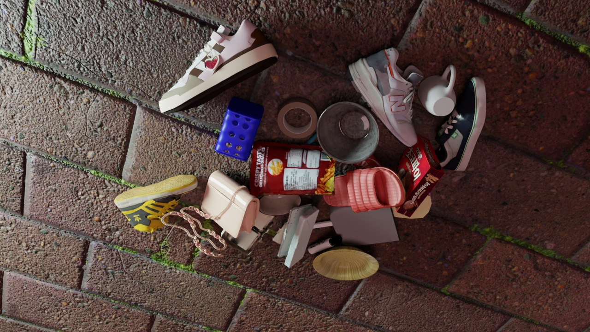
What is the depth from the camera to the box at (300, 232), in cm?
114.0
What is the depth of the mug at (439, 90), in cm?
90.8
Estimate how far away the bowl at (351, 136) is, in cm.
96.8
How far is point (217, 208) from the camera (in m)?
0.958
